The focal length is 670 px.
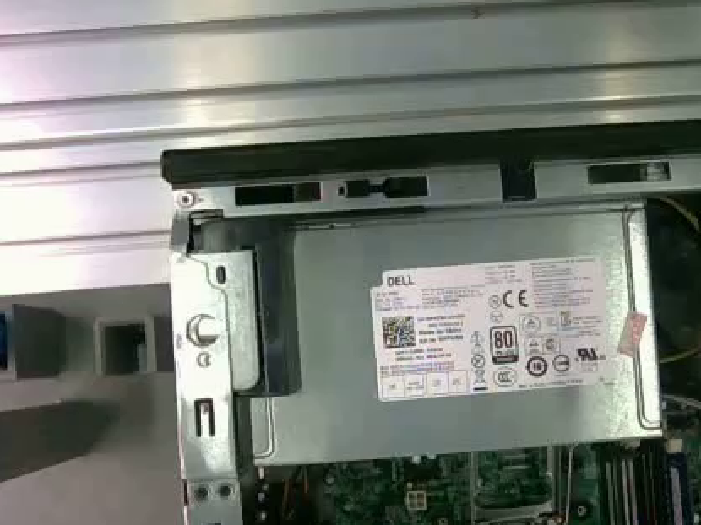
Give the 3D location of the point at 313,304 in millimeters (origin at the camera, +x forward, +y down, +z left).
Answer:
(220, 14, 12)

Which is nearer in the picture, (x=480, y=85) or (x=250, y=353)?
(x=250, y=353)

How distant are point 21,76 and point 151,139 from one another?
0.276 ft

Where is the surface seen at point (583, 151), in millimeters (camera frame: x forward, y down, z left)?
(213, -35, -74)

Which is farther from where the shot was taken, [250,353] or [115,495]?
[115,495]

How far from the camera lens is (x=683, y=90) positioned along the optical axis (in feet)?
1.286

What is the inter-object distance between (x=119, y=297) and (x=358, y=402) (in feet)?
0.691

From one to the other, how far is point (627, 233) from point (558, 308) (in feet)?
0.113

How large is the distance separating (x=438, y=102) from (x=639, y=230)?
7.78 inches

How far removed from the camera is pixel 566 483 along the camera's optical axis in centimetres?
34.4

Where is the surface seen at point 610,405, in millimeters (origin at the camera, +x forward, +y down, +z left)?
(214, 47, -86)

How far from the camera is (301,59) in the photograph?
40.0 centimetres

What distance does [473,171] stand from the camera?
0.705 feet

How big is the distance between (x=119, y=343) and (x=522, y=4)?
298mm

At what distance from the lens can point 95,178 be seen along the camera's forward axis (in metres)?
0.395

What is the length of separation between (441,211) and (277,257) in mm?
55

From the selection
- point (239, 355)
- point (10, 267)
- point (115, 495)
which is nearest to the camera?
point (239, 355)

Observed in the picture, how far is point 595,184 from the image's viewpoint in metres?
0.214

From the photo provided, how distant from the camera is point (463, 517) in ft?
1.127

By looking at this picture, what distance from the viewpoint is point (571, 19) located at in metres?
0.399

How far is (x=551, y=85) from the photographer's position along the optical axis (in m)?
0.394

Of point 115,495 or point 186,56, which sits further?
point 186,56

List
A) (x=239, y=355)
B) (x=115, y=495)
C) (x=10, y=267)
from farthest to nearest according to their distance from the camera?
(x=10, y=267) > (x=115, y=495) > (x=239, y=355)
